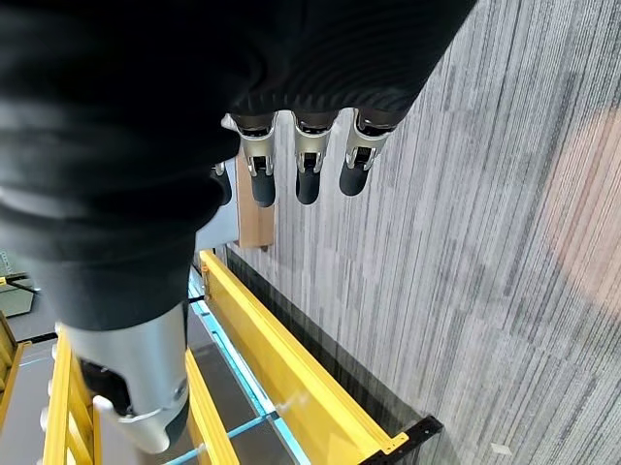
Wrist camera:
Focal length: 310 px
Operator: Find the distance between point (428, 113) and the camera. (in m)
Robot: Roughly 0.576 m from the viewpoint.
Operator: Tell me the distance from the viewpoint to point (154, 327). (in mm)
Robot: Roughly 67 mm from the viewpoint.
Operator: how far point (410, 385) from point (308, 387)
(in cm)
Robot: It comes to 26.6 cm.
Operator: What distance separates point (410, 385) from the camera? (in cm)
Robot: I'd estimate 79.4 cm.
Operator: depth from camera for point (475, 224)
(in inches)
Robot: Somewhere near 21.9 in.
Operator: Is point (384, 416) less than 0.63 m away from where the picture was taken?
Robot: No
